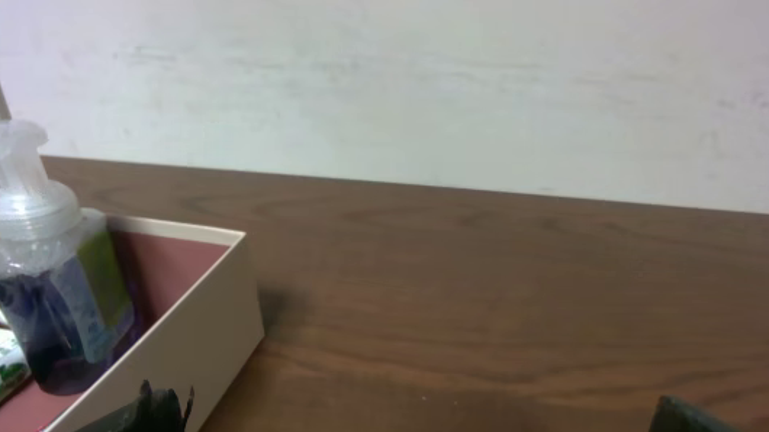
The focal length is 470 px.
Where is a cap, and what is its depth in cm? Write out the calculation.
Pixel: (34, 210)
Edge pixels: (4, 122), (42, 238)
Size in the image = √((42 - 4)² + (238 - 122)²) = 122 px
Real size ≈ 6.3 cm
Depth = focal length · real size / size in the image = 470 · 6.3 / 122 = 24.3 cm
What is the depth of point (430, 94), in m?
0.56
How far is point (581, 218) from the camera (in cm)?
55.5
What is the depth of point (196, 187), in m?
0.59
